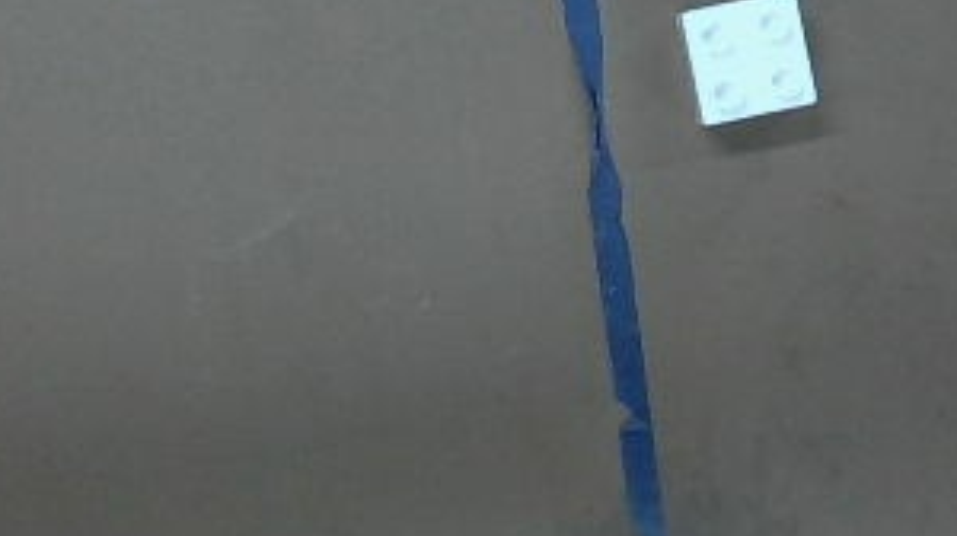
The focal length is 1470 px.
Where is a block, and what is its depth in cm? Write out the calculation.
Location: (757, 55)
Opposite edges: (689, 72), (808, 46)
Span in pixels = √((808 - 689)² + (72 - 46)²) = 122 px
Real span ≈ 3.3 cm
Depth = focal length · real span / span in pixels = 1470 · 3.3 / 122 = 39.8 cm
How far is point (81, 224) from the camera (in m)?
0.437
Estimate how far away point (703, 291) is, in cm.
43.0
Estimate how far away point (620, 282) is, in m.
0.431
